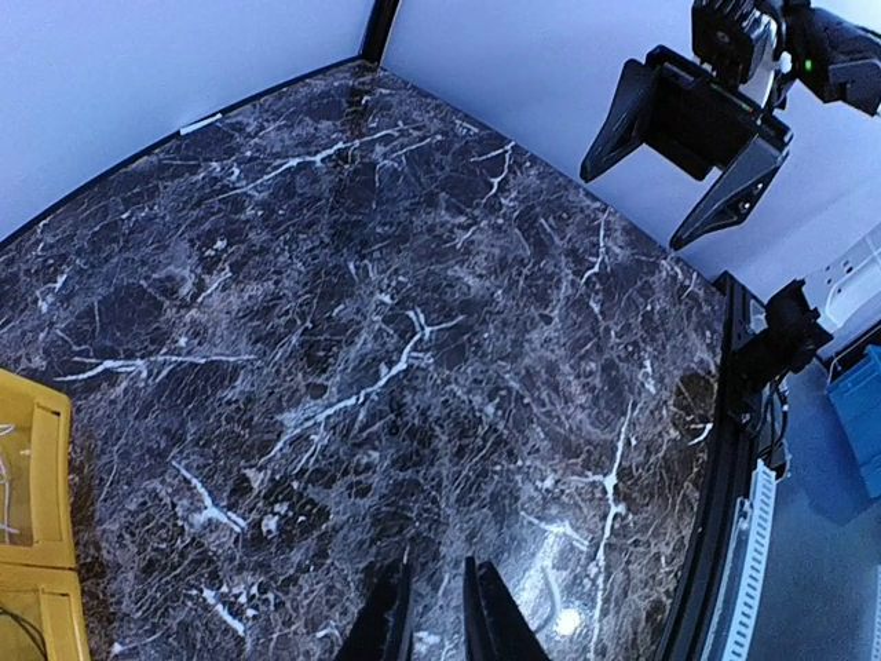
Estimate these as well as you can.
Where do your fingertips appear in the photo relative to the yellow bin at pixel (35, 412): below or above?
below
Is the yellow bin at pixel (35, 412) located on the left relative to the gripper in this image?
yes
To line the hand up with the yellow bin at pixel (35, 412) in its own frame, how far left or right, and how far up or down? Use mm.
left by 264 mm, then down by 56 mm
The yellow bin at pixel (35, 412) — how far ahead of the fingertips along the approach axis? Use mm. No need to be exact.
128 mm
